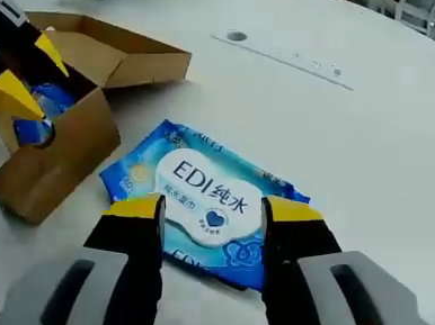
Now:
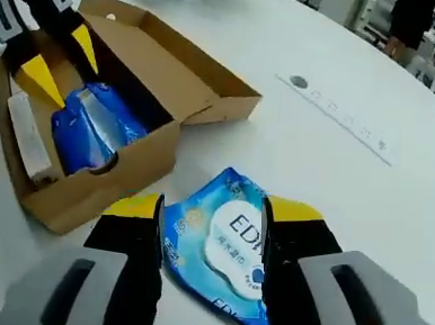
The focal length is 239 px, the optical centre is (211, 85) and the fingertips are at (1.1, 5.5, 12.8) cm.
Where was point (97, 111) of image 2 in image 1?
[46, 105]
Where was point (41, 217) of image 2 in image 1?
[13, 206]
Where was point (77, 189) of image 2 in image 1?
[29, 165]
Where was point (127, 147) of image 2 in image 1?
[59, 118]
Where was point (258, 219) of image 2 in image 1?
[202, 162]
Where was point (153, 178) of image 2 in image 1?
[102, 150]
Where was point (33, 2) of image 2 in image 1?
out of view
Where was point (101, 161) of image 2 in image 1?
[45, 137]
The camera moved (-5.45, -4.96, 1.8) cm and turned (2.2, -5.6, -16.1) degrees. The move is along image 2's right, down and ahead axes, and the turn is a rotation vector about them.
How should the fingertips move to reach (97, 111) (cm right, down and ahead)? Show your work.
Same point in image 1: (46, 105)
Lens distortion: too large to triangulate
Depth: about 23.3 cm
Right of the camera: about -12.1 cm
Down from the camera: about 2.8 cm
Offset = (right, down, depth) - fingertips = (-12.1, 2.8, 23.3) - (1.1, 5.5, 12.8) = (-13.2, -2.7, 10.5) cm
Between the fingers? no
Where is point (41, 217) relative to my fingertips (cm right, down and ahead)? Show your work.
Same point in image 1: (13, 206)
Lens distortion: too large to triangulate
Depth: about 13.5 cm
Right of the camera: about -13.9 cm
Down from the camera: about 10.8 cm
Offset = (right, down, depth) - fingertips = (-13.9, 10.8, 13.5) - (1.1, 5.5, 12.8) = (-15.0, 5.3, 0.7) cm
Between the fingers? no
